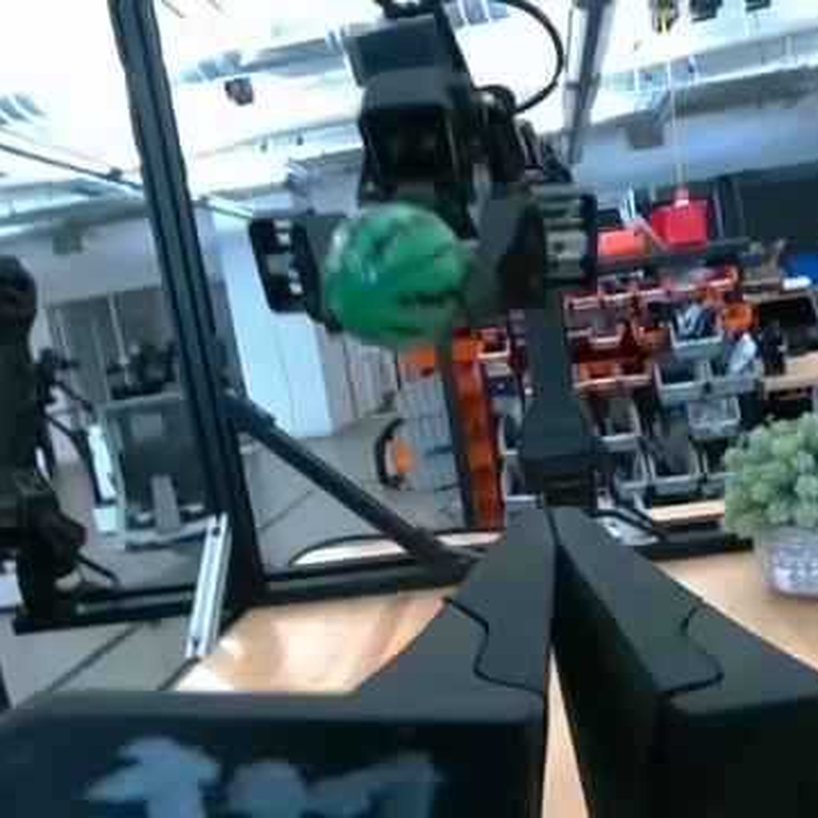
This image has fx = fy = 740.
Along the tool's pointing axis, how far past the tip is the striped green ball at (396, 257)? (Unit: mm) 211 mm from the fingertips.
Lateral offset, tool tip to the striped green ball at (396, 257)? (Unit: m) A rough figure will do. Roughly 0.04 m left for the striped green ball at (396, 257).
